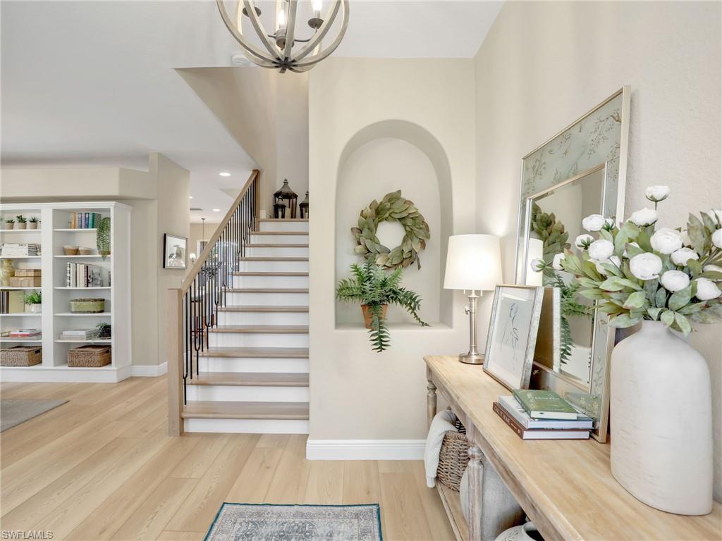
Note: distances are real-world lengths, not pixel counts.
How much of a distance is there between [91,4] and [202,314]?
7.89 ft

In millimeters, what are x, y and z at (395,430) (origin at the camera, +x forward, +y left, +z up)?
(2723, -235, -1078)

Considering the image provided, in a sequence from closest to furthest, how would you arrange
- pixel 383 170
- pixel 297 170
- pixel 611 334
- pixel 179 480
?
pixel 611 334, pixel 179 480, pixel 383 170, pixel 297 170

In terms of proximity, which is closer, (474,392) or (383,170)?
(474,392)

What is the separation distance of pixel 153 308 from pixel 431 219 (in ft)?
12.1

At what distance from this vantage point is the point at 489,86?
8.02 feet

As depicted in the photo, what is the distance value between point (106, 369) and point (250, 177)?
9.74ft

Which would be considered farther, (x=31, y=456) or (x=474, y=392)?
(x=31, y=456)

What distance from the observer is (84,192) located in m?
4.66

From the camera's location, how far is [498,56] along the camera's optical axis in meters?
2.29

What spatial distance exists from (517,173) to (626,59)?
31.9 inches

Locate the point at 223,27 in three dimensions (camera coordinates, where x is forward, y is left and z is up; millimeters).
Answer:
(2377, 809, 1425)

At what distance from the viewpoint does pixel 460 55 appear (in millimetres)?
2695

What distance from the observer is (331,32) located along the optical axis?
2.37 meters

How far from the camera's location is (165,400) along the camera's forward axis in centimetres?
403

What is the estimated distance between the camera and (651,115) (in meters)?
1.15

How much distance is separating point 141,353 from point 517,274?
471 cm

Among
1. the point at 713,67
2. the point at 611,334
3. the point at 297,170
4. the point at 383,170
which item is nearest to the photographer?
the point at 713,67

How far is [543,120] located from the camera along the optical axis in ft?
5.83

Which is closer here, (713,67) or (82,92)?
(713,67)

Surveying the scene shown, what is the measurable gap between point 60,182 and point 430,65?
4.38 meters

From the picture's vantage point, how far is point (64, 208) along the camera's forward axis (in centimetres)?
481

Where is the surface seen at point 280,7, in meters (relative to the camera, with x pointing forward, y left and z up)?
(1.63, 0.33, 1.06)
